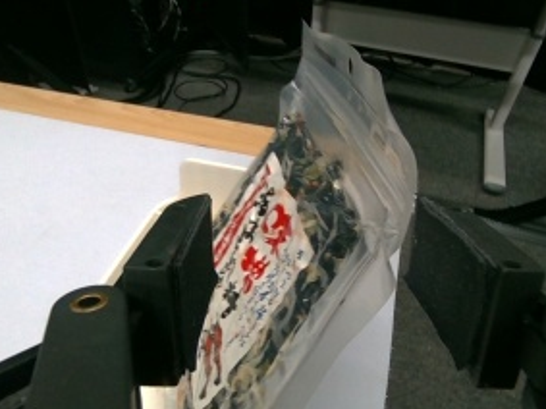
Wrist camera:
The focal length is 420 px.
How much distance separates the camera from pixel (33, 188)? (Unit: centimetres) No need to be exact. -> 44 centimetres from the camera.
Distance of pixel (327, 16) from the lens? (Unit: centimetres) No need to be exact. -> The depth is 158 centimetres.
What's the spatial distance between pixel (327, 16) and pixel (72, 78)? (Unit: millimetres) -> ~995 millimetres
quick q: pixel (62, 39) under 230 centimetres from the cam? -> yes
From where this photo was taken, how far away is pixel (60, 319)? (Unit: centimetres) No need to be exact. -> Close to 6 centimetres.
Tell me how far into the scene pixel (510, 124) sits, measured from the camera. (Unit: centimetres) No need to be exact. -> Looks like 167 centimetres.
